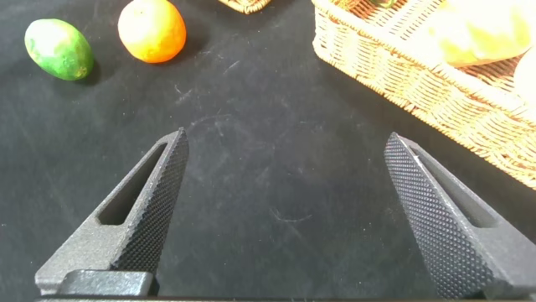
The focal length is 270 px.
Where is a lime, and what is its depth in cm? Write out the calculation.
Pixel: (58, 50)
Edges: (43, 70), (75, 27)
Span in the image = sqrt((75 - 43)**2 + (70 - 27)**2) = 54 px
Physical span ~ 6.3 cm
Distance from the camera = focal length * physical span / span in the image = 270 * 6.3 / 54 = 31.5 cm
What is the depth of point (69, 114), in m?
0.34
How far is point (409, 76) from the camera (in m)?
0.23
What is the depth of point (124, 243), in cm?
7.3
